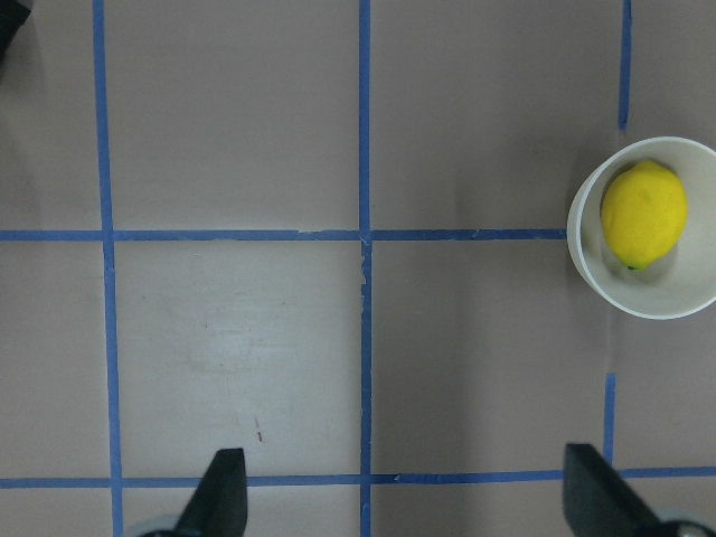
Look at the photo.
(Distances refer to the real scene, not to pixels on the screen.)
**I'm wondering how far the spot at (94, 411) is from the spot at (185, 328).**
124 mm.

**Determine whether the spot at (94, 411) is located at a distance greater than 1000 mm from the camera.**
No.

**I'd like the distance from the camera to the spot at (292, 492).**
525 mm.

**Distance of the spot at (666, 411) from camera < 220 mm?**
No.

